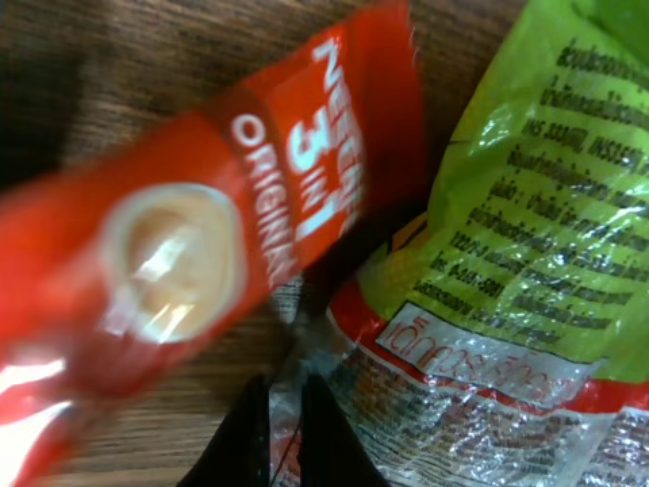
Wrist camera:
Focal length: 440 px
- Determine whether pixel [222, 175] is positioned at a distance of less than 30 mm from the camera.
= No.
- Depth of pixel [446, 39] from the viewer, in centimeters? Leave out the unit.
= 8.1
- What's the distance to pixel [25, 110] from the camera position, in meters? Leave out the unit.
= 0.057
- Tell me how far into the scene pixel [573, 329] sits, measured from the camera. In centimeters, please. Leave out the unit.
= 10.3
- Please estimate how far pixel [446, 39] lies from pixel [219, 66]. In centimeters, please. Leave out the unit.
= 4.2
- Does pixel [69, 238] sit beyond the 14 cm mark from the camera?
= No.
